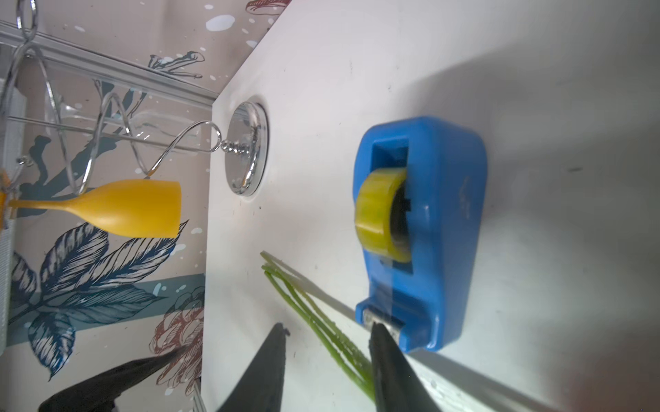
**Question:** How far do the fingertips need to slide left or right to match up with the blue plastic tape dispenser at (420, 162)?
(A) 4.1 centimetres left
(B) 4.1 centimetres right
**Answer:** B

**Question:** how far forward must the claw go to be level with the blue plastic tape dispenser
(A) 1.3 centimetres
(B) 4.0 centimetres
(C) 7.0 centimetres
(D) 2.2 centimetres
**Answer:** B

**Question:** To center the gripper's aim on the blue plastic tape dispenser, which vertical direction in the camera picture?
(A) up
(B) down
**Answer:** A

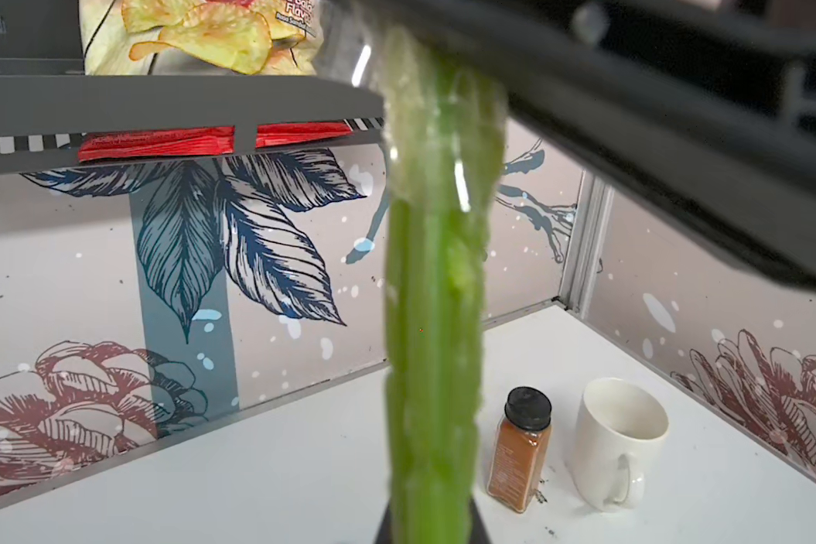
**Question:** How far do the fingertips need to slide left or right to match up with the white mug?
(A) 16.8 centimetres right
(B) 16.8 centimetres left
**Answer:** A

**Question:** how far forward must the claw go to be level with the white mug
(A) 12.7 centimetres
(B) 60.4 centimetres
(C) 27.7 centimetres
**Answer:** C

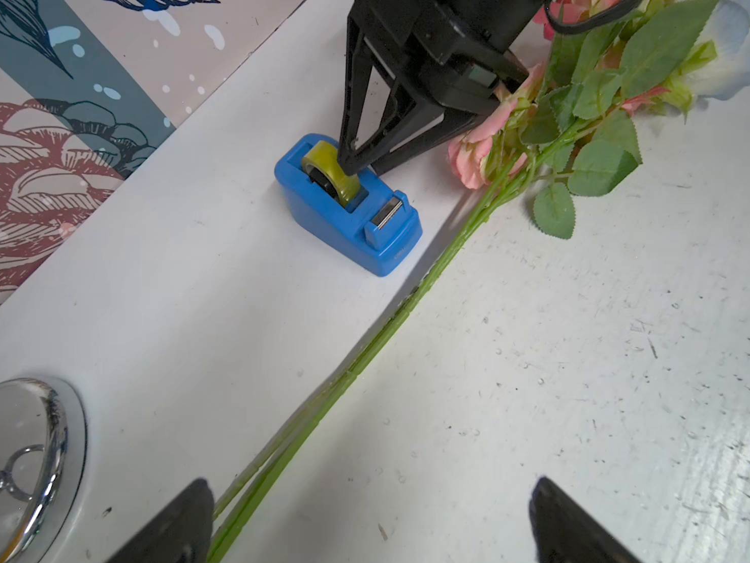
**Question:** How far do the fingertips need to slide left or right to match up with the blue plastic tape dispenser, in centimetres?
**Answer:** 1.2 centimetres left

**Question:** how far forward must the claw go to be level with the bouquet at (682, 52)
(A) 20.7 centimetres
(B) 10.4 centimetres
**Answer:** A

